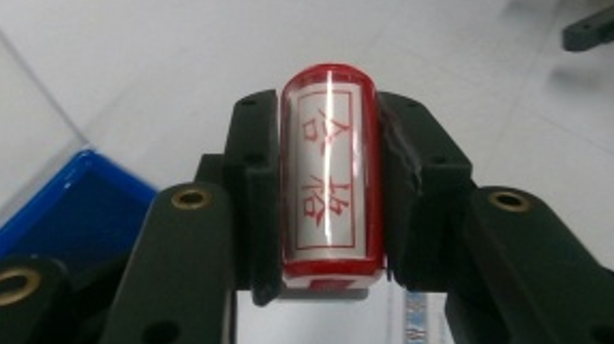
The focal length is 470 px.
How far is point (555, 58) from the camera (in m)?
0.30
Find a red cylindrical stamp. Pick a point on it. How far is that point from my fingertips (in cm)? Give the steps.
Where the fingertips would meet: pixel (313, 155), depth ≈ 10.8 cm
Red cylindrical stamp: pixel (328, 112), depth ≈ 10.4 cm
Ahead = object depth - fingertip depth = 10.4 - 10.8 = -0.4 cm
Right of the fingertips ≈ 0.3 cm
Down from the fingertips ≈ -1.0 cm
Total distance = sqrt(ahead^2 + right^2 + down^2) = sqrt((-0.4)^2 + 0.3^2 + (-1.0)^2) = 1.1 cm
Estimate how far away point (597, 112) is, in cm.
27.7
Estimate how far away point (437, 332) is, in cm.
19.8
